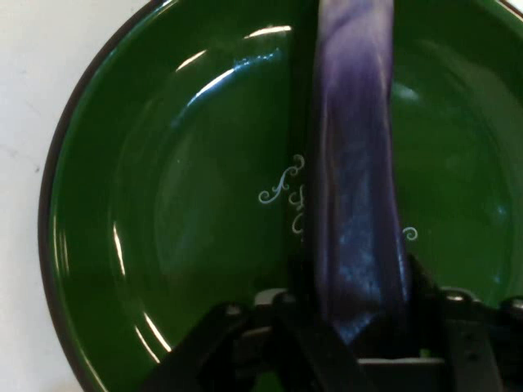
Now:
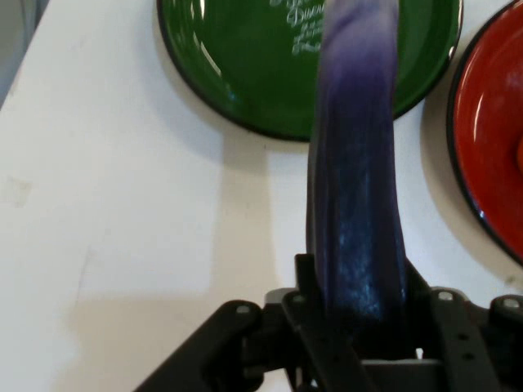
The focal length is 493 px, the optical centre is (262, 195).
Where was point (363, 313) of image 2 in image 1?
moved
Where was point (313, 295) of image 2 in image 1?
on the gripper
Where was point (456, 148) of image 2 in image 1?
out of view
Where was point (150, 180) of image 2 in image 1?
out of view
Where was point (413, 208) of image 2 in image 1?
out of view
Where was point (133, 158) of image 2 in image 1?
out of view
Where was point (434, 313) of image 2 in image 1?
on the gripper
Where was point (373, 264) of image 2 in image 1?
moved
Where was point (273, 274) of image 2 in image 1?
out of view
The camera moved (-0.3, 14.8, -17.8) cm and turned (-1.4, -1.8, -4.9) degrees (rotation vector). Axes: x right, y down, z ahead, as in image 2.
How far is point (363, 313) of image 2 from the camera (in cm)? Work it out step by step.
In image 1: it moved, so can't triangulate
Depth by eye ≈ 14.0 cm
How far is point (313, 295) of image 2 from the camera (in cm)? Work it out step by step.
In image 1: it moves with the camera, so can't triangulate
Depth by eye ≈ 14.0 cm
